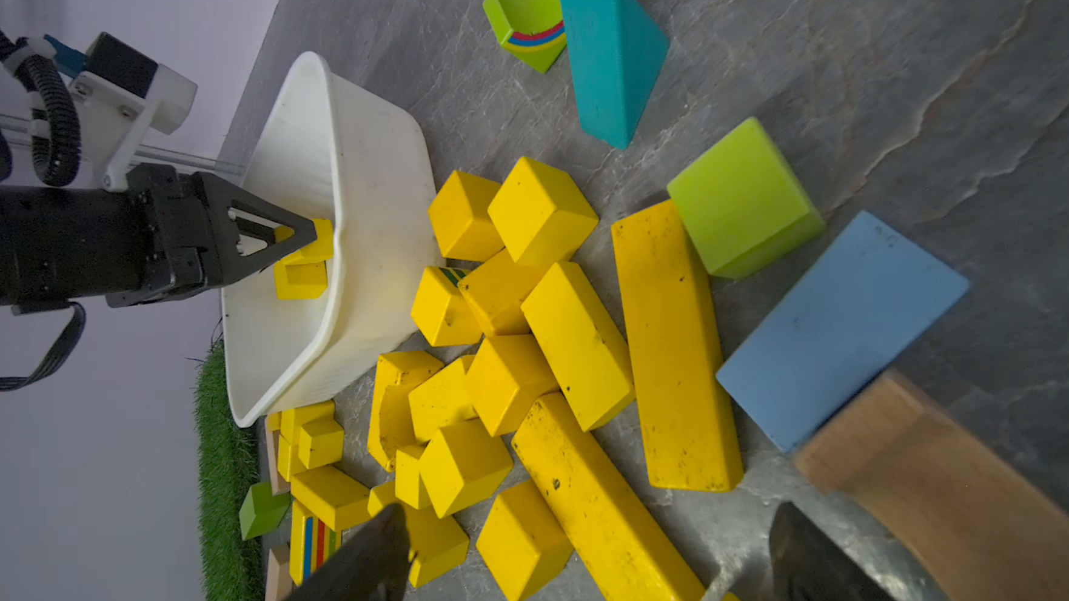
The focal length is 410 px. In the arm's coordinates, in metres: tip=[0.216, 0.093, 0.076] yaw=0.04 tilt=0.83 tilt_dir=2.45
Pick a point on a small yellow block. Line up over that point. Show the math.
Small yellow block: at (572, 324)
Where the gripper would land: (685, 469)
Offset right in the image ≈ -0.049 m
Offset up in the image ≈ 0.045 m
Image right, in the arm's axes = (cos(yaw), sin(yaw)) = (cos(0.04), sin(0.04)) = (0.999, 0.040)
Image up, in the arm's axes = (-sin(yaw), cos(yaw)) = (-0.040, 0.999)
Move = offset right × image right + offset up × image up = -0.049 × (0.999, 0.040) + 0.045 × (-0.040, 0.999) = (-0.051, 0.043) m
Goal = tip + move = (0.216, 0.093) + (-0.051, 0.043) = (0.165, 0.136) m
Length of the move = √((-0.051)² + 0.043²) = 0.067 m
Lined up before moving (within 0.02 m)? 0.067 ≥ 0.02, so no
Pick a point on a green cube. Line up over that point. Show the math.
Green cube: at (749, 214)
Where the gripper would land: (685, 469)
Offset right in the image ≈ 0.027 m
Offset up in the image ≈ 0.073 m
Image right, in the arm's axes = (cos(yaw), sin(yaw)) = (cos(0.04), sin(0.04)) = (0.999, 0.040)
Image up, in the arm's axes = (-sin(yaw), cos(yaw)) = (-0.040, 0.999)
Move = offset right × image right + offset up × image up = 0.027 × (0.999, 0.040) + 0.073 × (-0.040, 0.999) = (0.024, 0.074) m
Goal = tip + move = (0.216, 0.093) + (0.024, 0.074) = (0.240, 0.167) m
Length of the move = √(0.024² + 0.074²) = 0.078 m
Lined up before moving (within 0.02 m)? 0.078 ≥ 0.02, so no
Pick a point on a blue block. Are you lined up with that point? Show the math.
Blue block: at (875, 290)
Where the gripper would land: (685, 469)
Offset right in the image ≈ 0.053 m
Offset up in the image ≈ 0.053 m
Image right, in the arm's axes = (cos(yaw), sin(yaw)) = (cos(0.04), sin(0.04)) = (0.999, 0.040)
Image up, in the arm's axes = (-sin(yaw), cos(yaw)) = (-0.040, 0.999)
Move = offset right × image right + offset up × image up = 0.053 × (0.999, 0.040) + 0.053 × (-0.040, 0.999) = (0.051, 0.055) m
Goal = tip + move = (0.216, 0.093) + (0.051, 0.055) = (0.267, 0.148) m
Length of the move = √(0.051² + 0.055²) = 0.075 m
Lined up (within 0.02 m)? 0.075 ≥ 0.02, so no
